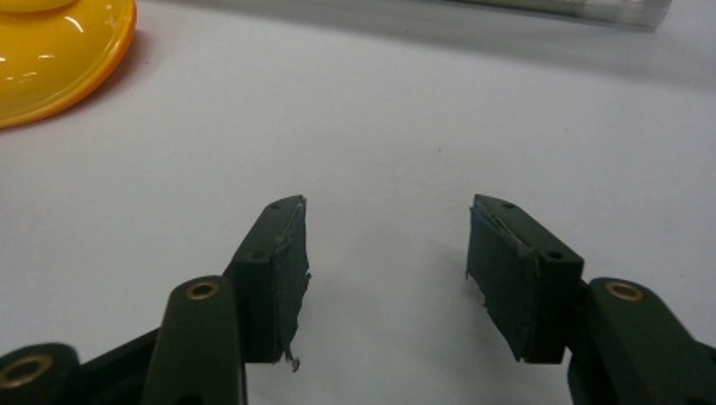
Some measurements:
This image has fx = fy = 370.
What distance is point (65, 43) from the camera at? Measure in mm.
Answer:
Maybe 209 mm.
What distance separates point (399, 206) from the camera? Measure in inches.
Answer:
It's roughly 5 in from the lens.
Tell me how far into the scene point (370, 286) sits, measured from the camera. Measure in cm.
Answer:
Around 12 cm.
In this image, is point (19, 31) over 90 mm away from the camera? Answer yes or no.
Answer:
Yes
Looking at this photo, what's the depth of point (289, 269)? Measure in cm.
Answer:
Depth: 8 cm.
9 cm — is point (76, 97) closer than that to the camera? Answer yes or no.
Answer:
No
